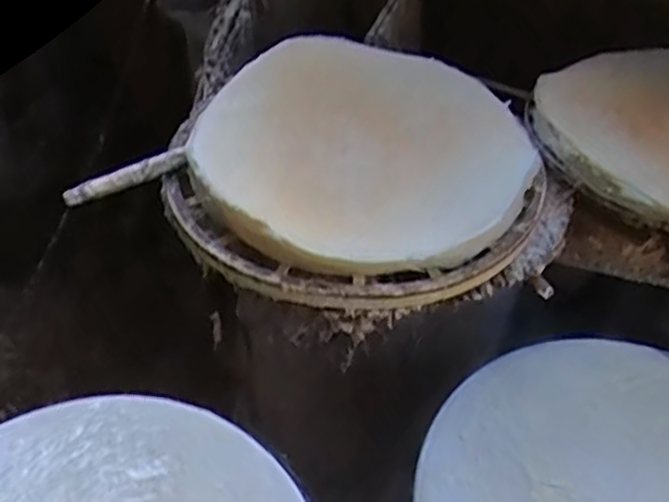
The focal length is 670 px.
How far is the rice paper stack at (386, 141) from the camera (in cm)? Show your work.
Opposite edges: (188, 158), (541, 158)
Actual span ≈ 36.9 cm
Span in the image = 541 - 188 = 353 px
Depth = focal length * actual span / span in the image = 670 * 36.9 / 353 = 70.0 cm
